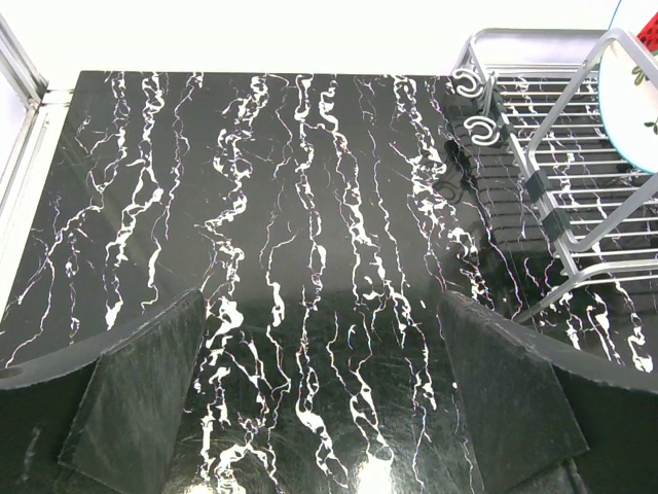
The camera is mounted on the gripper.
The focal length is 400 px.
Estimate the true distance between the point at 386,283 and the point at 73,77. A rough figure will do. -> Approx. 22 inches
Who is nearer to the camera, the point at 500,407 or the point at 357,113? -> The point at 500,407
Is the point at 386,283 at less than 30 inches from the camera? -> Yes
